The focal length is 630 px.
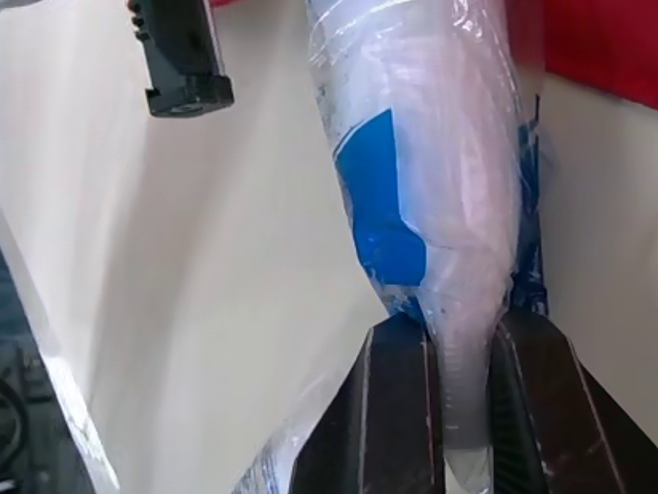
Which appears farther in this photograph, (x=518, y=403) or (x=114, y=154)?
(x=114, y=154)

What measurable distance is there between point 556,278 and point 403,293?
0.03 metres

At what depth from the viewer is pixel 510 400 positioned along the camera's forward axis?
6.9 centimetres

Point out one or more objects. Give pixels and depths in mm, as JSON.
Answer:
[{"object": "blue-white packet", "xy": [414, 101], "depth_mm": 84}]

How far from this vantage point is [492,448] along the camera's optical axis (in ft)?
0.26

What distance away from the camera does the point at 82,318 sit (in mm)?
305

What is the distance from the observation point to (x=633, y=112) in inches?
3.52

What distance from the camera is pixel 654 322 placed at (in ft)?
0.27

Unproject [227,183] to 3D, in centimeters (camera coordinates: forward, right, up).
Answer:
(19.2, -3.0, 1.9)

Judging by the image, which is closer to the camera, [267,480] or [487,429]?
[487,429]

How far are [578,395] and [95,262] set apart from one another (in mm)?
259

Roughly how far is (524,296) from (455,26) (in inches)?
1.51

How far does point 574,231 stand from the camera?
92 mm

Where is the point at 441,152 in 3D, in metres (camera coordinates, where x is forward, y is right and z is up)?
(0.082, 0.015, 0.012)

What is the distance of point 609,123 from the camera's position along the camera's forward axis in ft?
0.30

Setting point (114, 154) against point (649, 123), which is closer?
point (649, 123)

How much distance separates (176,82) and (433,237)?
0.190 feet

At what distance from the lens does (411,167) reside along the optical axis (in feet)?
0.27
